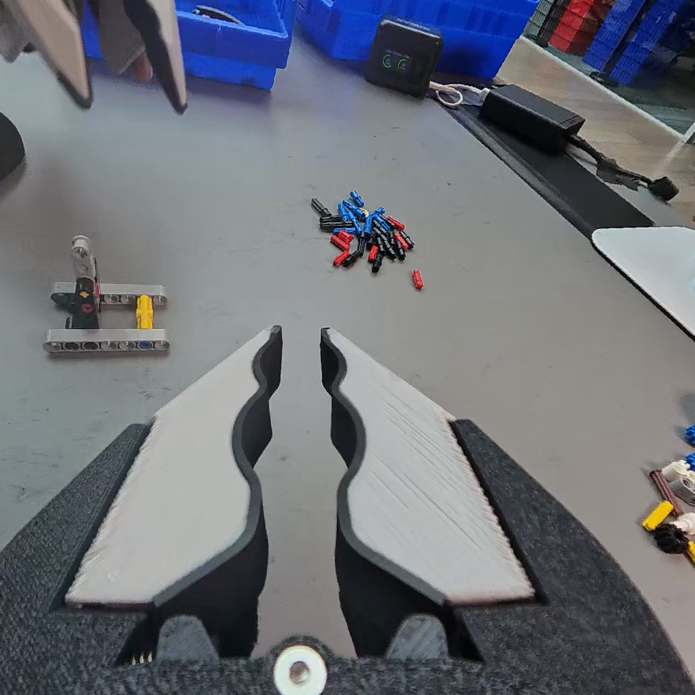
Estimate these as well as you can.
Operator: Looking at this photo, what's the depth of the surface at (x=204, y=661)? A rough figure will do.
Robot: The surface at (x=204, y=661) sits about 2 in away.
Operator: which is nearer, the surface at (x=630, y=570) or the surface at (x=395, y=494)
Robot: It looks like the surface at (x=395, y=494) is nearer.
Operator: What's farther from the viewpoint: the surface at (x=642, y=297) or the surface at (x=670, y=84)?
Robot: That's the surface at (x=670, y=84).
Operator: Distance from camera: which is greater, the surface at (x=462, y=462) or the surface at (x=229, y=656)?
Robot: The surface at (x=229, y=656) is further away.
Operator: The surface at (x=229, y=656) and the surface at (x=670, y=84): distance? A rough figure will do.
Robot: They're about 223 in apart.
